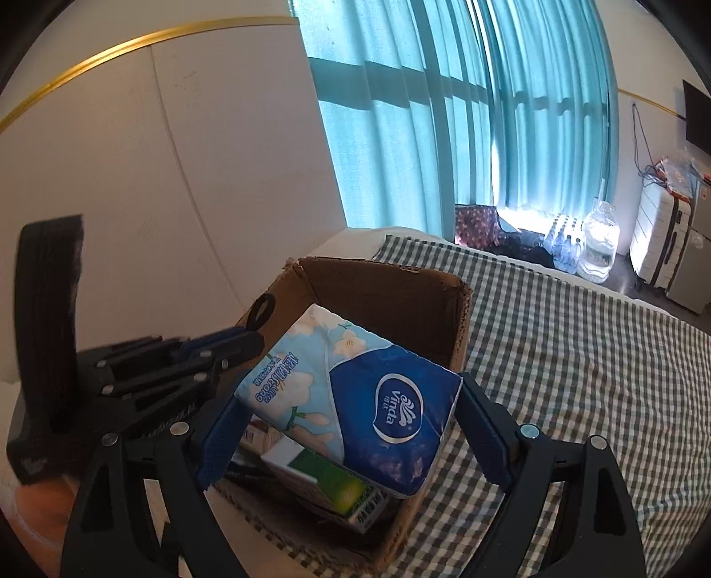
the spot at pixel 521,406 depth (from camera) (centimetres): 25.5
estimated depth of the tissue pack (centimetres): 8.8
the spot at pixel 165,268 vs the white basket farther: no white basket in this image
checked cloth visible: yes
